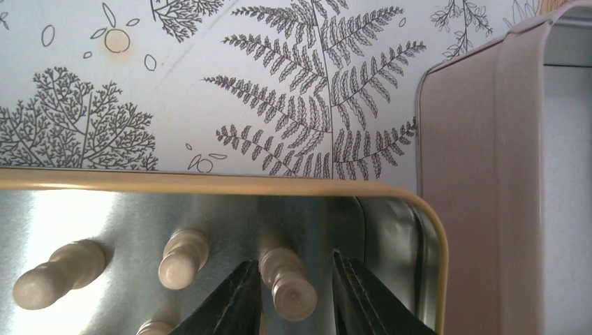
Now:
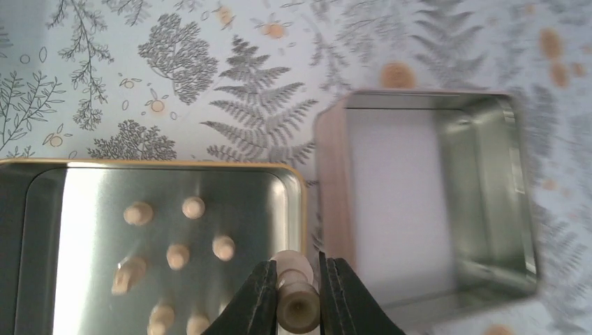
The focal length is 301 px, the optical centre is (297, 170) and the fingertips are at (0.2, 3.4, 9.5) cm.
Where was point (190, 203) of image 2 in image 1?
[172, 262]
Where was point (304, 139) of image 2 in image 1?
[398, 119]
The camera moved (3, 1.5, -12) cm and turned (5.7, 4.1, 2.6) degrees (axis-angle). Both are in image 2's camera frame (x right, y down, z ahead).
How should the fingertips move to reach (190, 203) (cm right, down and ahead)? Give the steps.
In image 1: (172, 262)
Lens distortion: small
With the camera's turn undone = (172, 262) rotated by (-5.7, -4.1, -2.6) degrees = (146, 306)
Disparity in y = 306 - 203 = 103 px
Pixels from centre = 306 - 170 = 136 px
Depth = (focal length · move down - pixels from centre · move ahead) / disparity = (301 · 1.5 - 136 · (-12)) / 103 = (451.5 - (-1632)) / 103 = 2083.5 / 103 = 20.2 cm
Right of the camera = (x - centre x) · depth / focal length = (190 - 297) · 20.2 / 301 = -7.2 cm
Down from the camera = (y - centre y) · depth / focal length = (203 - 170) · 20.2 / 301 = 2.2 cm
Offset = (right, down, depth) - fingertips = (-7.2, 2.2, 20.2) - (0.2, 3.4, 9.5) = (-7.4, -1.2, 10.7) cm
Between the fingers? no
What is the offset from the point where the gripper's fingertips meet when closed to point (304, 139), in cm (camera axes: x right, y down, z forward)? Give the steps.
In image 1: (398, 119)
Lens distortion: small
With the camera's turn undone = (398, 119) rotated by (-5.7, -4.1, -2.6) degrees = (372, 146)
Disparity in x = 372 - 304 = 68 px
Pixels from centre = 372 - 297 = 75 px
Depth = (focal length · move right - pixels from centre · move ahead) / disparity = (301 · 3 - 75 · (-12)) / 68 = (903 - (-900)) / 68 = 1803 / 68 = 26.5 cm
Right of the camera = (x - centre x) · depth / focal length = (304 - 297) · 26.5 / 301 = 0.6 cm
Down from the camera = (y - centre y) · depth / focal length = (139 - 170) · 26.5 / 301 = -2.7 cm
Offset = (right, down, depth) - fingertips = (0.6, -2.7, 26.5) - (0.2, 3.4, 9.5) = (0.4, -6.1, 17.0) cm
Between the fingers? no
